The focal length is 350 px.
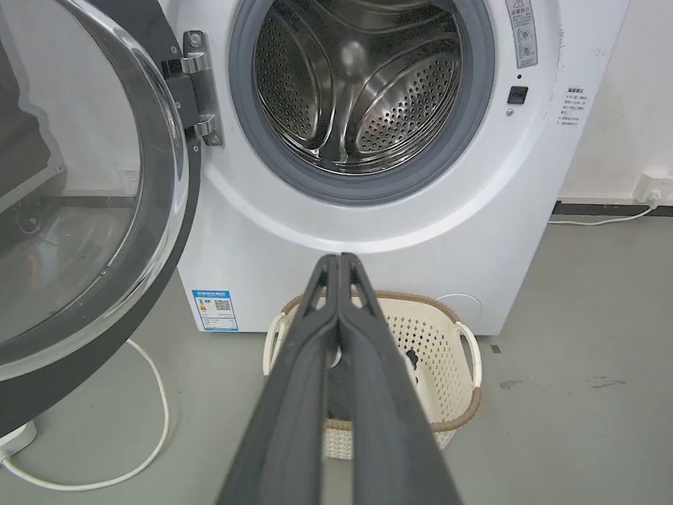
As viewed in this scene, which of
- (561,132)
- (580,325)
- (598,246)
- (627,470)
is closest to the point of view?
(561,132)

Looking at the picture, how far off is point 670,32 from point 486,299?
88.7 centimetres

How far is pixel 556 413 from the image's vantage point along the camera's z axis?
1.894 feet

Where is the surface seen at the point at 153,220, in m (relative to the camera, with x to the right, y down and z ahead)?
(-0.183, -0.032, 0.346)

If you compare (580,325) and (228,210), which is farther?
(580,325)

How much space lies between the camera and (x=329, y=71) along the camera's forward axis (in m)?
0.741

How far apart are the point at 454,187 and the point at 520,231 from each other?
0.428 ft

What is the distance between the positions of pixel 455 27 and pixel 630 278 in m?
0.827

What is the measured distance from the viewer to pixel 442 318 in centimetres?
57.5

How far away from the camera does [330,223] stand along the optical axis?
1.797ft

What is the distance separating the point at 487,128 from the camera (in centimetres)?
45.4

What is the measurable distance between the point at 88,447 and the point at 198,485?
197 mm

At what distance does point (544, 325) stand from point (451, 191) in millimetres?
439

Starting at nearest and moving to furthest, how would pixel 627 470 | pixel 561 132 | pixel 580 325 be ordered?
pixel 561 132, pixel 627 470, pixel 580 325

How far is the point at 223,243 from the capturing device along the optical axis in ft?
1.827

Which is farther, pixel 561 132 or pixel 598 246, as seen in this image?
pixel 598 246

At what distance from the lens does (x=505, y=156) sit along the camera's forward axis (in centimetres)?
47.3

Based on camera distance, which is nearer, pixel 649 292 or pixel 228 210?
pixel 228 210

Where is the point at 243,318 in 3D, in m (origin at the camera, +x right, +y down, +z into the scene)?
(-0.177, 0.126, 0.661)

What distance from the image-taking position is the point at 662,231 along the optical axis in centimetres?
102.5

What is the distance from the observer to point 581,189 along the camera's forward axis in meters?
1.048

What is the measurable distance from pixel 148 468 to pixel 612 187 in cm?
138.1

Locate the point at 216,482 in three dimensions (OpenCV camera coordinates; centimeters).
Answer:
(-17.4, 33.1, 50.0)
